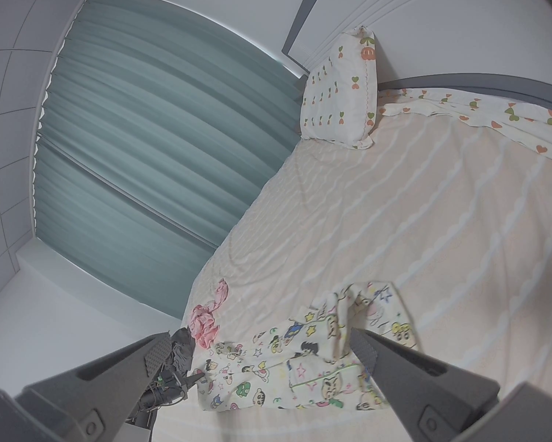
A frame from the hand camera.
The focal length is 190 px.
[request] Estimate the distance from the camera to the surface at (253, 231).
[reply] 40.5 inches
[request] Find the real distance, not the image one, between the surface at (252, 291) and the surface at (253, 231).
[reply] 17.1 inches
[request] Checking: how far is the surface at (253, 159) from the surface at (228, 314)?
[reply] 48.2 inches
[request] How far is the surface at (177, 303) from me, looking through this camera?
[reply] 89.4 inches
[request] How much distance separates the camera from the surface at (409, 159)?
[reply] 15.5 inches
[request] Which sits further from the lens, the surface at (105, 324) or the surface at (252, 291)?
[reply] The surface at (105, 324)
